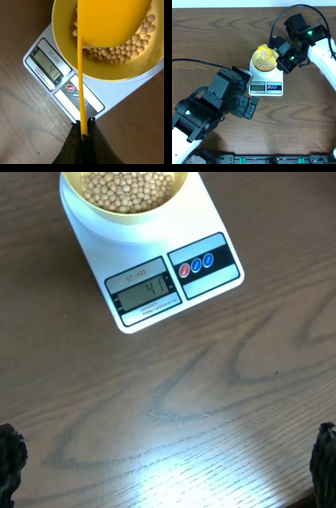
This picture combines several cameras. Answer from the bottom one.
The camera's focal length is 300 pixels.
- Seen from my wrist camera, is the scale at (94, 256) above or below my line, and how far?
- up by 0.5 inches
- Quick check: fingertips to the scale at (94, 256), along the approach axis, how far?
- approximately 9.8 inches
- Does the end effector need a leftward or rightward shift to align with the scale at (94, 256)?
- left
